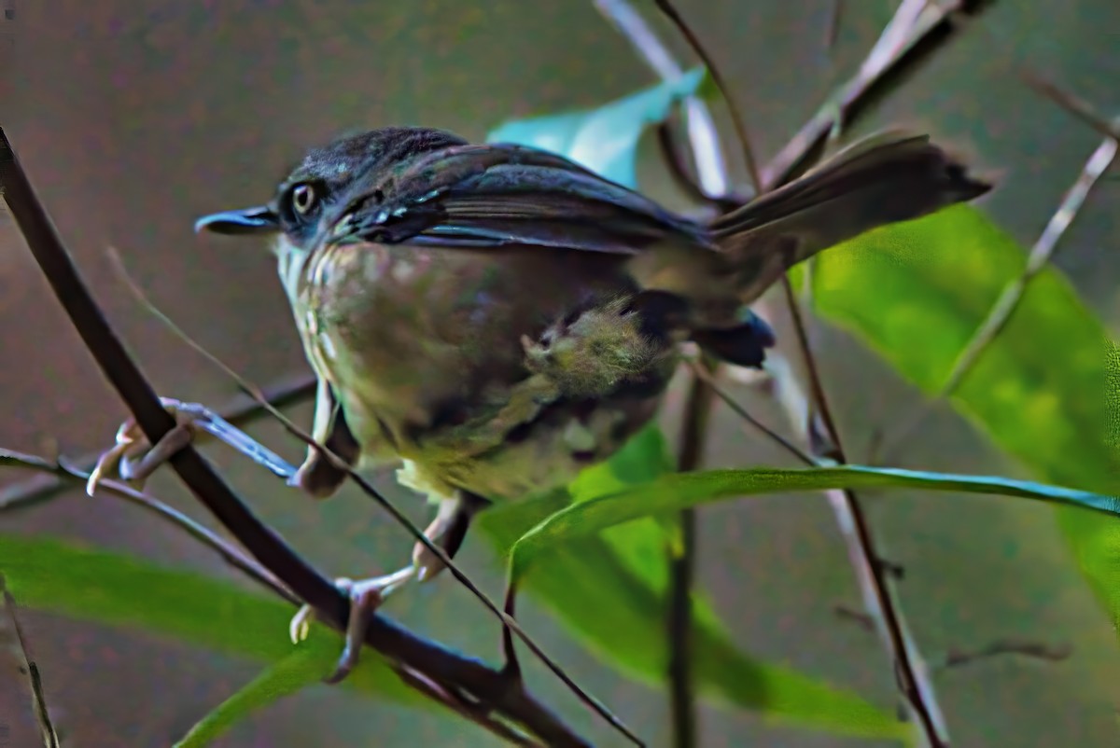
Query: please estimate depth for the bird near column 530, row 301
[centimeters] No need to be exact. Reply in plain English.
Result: About 14cm from the camera.
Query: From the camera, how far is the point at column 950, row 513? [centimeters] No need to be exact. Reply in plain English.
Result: About 17cm.
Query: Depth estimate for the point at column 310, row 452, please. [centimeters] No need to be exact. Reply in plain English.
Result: Close to 15cm.
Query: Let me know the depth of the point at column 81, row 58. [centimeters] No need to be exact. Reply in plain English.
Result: The point at column 81, row 58 sits about 16cm away.
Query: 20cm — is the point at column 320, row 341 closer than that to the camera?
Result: yes
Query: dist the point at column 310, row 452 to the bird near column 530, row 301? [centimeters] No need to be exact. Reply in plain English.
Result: About 4cm, straight-line.
